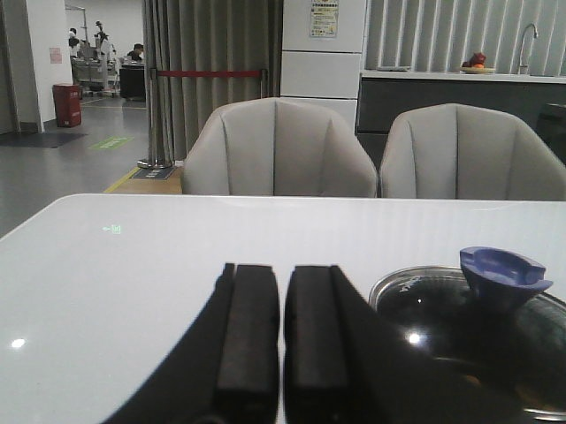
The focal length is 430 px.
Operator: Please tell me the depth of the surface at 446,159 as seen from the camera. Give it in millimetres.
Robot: Close to 1191 millimetres.
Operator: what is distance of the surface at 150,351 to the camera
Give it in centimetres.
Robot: That's 41.4 centimetres.
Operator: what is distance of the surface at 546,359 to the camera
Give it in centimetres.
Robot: The depth is 28.0 centimetres.
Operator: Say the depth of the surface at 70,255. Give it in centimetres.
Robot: Roughly 59.6 centimetres from the viewpoint.
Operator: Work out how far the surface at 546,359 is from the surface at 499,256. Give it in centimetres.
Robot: Roughly 7.2 centimetres in a straight line.
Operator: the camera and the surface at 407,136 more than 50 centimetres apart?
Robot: Yes.
